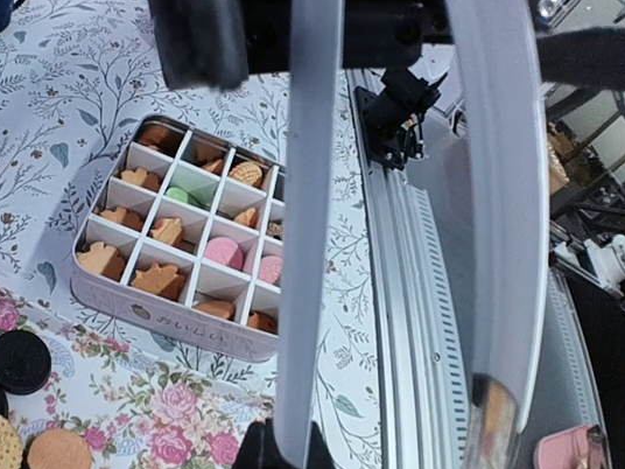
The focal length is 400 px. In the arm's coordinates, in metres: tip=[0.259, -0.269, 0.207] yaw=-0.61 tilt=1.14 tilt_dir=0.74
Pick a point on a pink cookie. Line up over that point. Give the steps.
Pink cookie: at (223, 251)
Spot straight below the gripper: (156, 463)
Offset right in the image ≈ 0.027 m
Offset up in the image ≈ 0.169 m
Image right, in the arm's axes = (cos(yaw), sin(yaw)) = (cos(-0.61), sin(-0.61)) = (0.820, -0.573)
Image up, in the arm's axes = (-sin(yaw), cos(yaw)) = (0.573, 0.820)
Move = offset right · image right + offset up · image up = 0.027 · (0.820, -0.573) + 0.169 · (0.573, 0.820) = (0.119, 0.123) m
Target = tip + move = (0.259, -0.269) + (0.119, 0.123) = (0.378, -0.146) m
Distance to move = √(0.119² + 0.123²) = 0.171 m
Lined up before moving (within 0.02 m)? 0.171 ≥ 0.02, so no
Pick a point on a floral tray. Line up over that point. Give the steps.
Floral tray: at (151, 418)
Spot straight below the gripper: (156, 463)
Offset right in the image ≈ -0.007 m
Offset up in the image ≈ 0.033 m
Image right, in the arm's axes = (cos(yaw), sin(yaw)) = (cos(-0.61), sin(-0.61)) = (0.820, -0.573)
Image up, in the arm's axes = (-sin(yaw), cos(yaw)) = (0.573, 0.820)
Move = offset right · image right + offset up · image up = -0.007 · (0.820, -0.573) + 0.033 · (0.573, 0.820) = (0.013, 0.031) m
Target = tip + move = (0.259, -0.269) + (0.013, 0.031) = (0.272, -0.238) m
Distance to move = √(0.013² + 0.031²) = 0.034 m
Lined up before moving (within 0.02 m)? 0.034 ≥ 0.02, so no
